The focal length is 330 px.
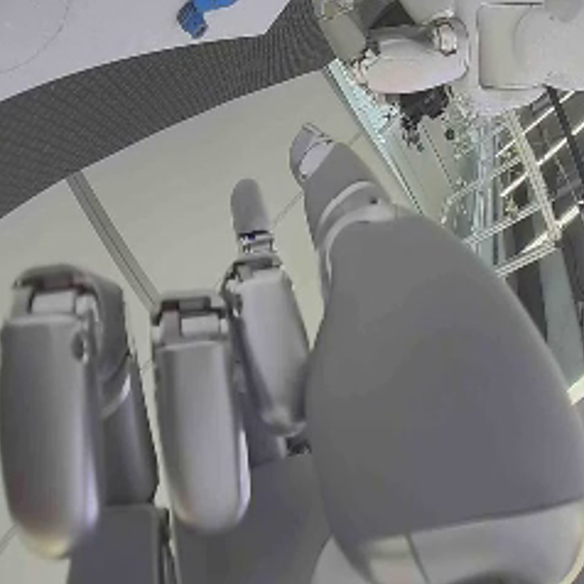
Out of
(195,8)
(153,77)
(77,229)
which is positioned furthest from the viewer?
(77,229)

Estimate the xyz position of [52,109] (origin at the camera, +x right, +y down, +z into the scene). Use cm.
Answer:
(-18.6, -10.4, 20.3)

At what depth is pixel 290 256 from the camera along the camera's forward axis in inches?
43.53

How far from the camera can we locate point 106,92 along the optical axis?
0.242 metres

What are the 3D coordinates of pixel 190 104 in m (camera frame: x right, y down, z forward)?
(-0.136, -0.189, 0.390)

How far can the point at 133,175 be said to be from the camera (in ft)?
3.343

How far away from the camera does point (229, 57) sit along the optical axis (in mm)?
357

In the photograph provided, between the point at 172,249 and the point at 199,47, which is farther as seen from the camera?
the point at 172,249

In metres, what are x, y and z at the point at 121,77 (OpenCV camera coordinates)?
(-0.150, -0.141, 0.241)

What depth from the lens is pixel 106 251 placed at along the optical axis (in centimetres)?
96.1

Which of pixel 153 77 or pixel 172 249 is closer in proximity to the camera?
pixel 153 77

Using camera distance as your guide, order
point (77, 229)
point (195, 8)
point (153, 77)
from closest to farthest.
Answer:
point (195, 8) → point (153, 77) → point (77, 229)

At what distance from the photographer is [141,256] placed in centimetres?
100.6

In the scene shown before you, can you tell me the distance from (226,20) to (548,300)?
328.7 cm

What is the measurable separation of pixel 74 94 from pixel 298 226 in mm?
946

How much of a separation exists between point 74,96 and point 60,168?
0.083 metres

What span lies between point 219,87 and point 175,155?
742 mm

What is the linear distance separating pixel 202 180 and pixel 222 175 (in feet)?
0.229

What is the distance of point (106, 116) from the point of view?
0.271 meters

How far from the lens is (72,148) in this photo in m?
0.265

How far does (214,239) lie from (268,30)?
768mm

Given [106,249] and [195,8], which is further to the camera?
[106,249]

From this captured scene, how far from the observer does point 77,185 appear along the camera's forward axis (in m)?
0.928
